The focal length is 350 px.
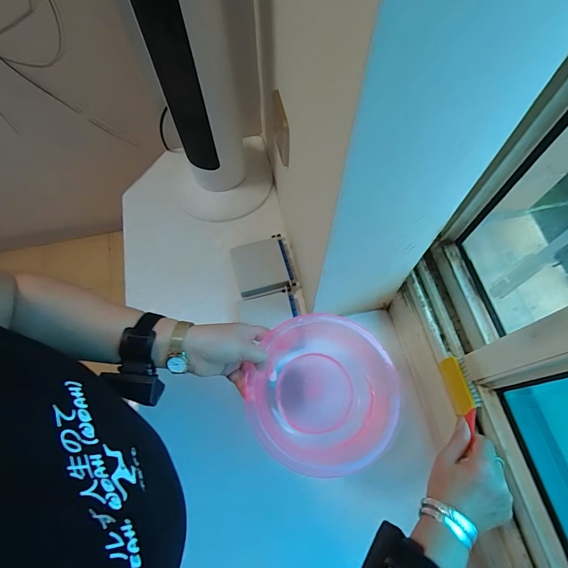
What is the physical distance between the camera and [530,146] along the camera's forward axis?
38.2 cm

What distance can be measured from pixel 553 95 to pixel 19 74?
1.31 meters

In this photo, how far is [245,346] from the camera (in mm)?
431

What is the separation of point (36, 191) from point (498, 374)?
5.705 ft

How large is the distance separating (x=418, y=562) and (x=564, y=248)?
1.757ft

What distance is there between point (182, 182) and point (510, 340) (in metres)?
0.68

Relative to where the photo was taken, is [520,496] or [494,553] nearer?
[520,496]

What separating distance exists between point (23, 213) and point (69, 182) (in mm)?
304

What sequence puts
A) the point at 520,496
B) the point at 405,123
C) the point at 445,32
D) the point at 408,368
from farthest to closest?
the point at 408,368
the point at 520,496
the point at 405,123
the point at 445,32

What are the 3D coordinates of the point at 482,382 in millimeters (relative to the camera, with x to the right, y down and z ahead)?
(264, 130, 469)

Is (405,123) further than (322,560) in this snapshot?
No

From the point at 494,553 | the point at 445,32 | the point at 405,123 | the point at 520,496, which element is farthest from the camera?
the point at 494,553

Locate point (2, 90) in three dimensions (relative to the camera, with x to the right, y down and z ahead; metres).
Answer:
(-0.861, -0.590, 1.077)

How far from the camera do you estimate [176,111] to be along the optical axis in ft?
2.42

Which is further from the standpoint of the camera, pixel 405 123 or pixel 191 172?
pixel 191 172

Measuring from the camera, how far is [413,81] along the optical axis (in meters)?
0.23

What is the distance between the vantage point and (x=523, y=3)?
201 mm

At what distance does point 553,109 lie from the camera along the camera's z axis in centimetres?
33.8

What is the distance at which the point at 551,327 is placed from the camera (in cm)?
33.4

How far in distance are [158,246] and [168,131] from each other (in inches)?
10.43

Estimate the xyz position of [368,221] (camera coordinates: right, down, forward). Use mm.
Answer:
(94, -68, 388)

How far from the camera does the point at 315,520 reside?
570 mm

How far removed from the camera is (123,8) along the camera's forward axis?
2.652 feet
